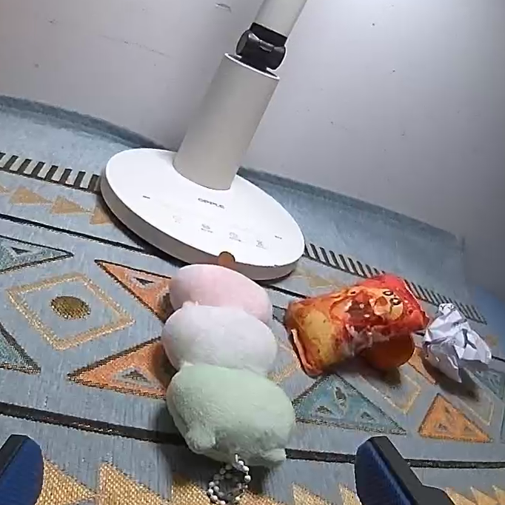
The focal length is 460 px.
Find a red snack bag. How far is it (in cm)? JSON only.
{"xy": [356, 323], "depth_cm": 24.4}
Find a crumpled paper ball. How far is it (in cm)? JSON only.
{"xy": [456, 342], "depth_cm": 28.5}
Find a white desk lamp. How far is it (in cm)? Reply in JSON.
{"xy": [208, 209], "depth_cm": 31.2}
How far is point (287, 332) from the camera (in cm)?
26.5
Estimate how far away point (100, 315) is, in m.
0.214
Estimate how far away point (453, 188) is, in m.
0.440
